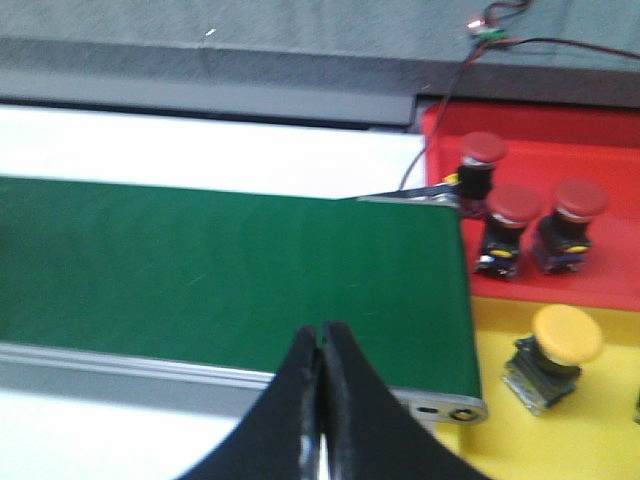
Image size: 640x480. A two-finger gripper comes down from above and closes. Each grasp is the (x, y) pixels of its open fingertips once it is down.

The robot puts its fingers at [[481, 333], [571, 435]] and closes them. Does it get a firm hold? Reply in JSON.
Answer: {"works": false, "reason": "slips"}

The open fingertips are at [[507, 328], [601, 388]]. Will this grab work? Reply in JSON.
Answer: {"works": true}

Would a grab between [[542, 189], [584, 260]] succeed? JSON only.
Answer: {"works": true}

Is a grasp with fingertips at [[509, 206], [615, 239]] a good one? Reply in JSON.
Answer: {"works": false, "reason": "blocked"}

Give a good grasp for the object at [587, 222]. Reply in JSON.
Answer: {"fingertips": [[547, 186], [591, 263]]}

